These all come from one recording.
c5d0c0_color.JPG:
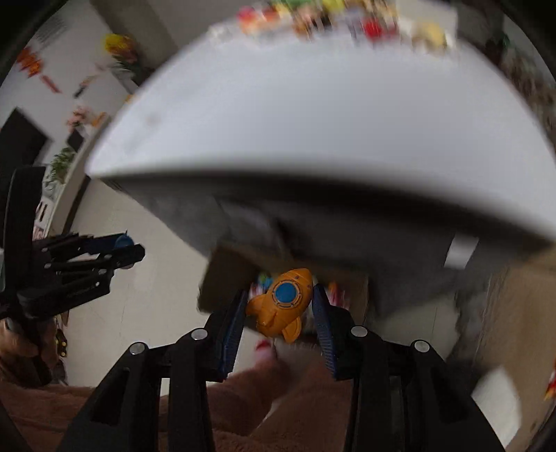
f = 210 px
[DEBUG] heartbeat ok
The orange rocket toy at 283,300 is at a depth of eleven centimetres.
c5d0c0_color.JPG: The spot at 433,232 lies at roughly eighteen centimetres from the camera.
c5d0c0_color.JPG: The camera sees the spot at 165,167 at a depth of nineteen centimetres.
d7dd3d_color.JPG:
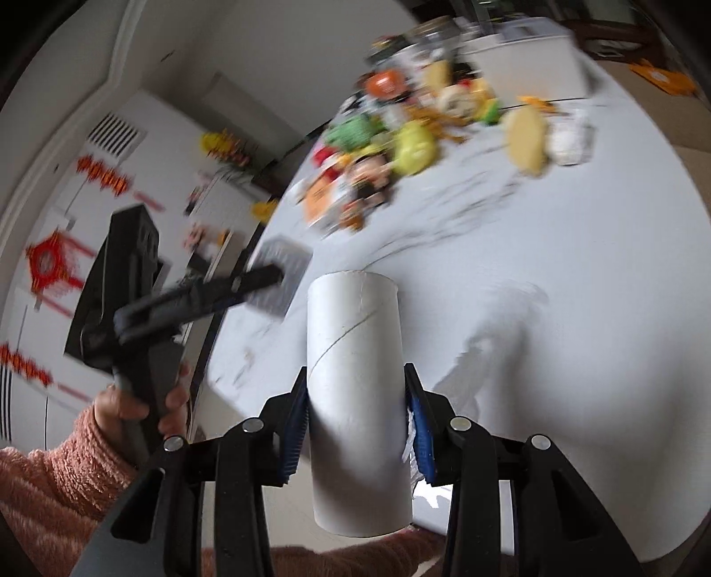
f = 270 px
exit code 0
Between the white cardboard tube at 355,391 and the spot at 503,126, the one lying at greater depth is the spot at 503,126.
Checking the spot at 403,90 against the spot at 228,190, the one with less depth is the spot at 403,90.
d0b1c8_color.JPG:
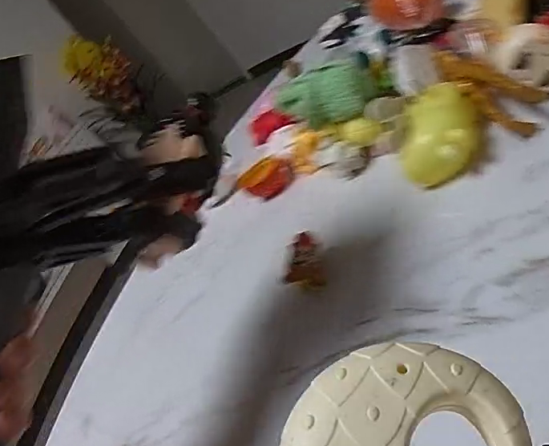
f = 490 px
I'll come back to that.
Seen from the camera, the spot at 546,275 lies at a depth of twenty-four centimetres.
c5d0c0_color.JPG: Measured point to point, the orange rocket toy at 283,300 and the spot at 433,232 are eighteen centimetres apart.
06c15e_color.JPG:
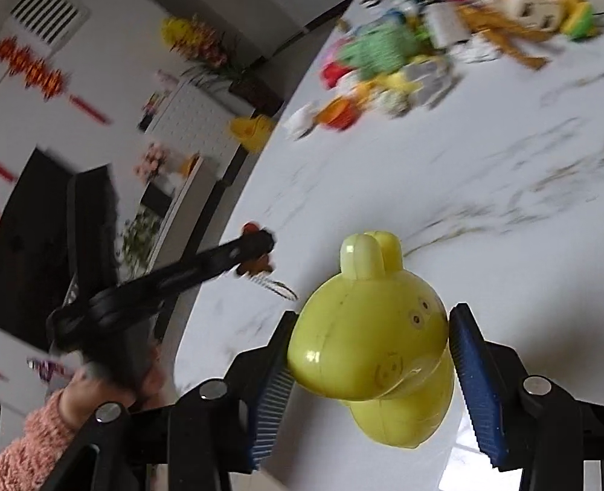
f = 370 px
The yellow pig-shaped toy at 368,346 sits nine centimetres from the camera.
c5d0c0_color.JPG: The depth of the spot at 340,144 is fifteen centimetres.
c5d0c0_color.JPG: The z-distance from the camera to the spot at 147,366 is six centimetres.
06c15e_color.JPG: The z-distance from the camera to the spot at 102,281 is twenty-one centimetres.
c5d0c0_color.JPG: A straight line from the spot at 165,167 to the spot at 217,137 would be six centimetres long.
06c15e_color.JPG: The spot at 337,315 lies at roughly ten centimetres from the camera.
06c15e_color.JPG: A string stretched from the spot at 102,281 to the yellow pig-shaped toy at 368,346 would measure nineteen centimetres.
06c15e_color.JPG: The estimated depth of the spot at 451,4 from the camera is thirty-four centimetres.
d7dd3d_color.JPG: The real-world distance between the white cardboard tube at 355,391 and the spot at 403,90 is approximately sixty-nine centimetres.
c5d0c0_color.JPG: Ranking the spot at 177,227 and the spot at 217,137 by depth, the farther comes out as the spot at 177,227.
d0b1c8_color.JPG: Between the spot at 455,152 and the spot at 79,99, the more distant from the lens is the spot at 79,99.
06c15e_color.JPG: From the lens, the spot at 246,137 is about two hundred eighty-one centimetres away.
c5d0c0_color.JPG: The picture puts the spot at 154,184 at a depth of twenty-four centimetres.
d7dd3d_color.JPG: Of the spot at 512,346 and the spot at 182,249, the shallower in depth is the spot at 512,346.
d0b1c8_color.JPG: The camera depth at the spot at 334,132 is forty-three centimetres.
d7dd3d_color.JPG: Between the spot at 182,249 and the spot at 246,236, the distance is seventy-three centimetres.
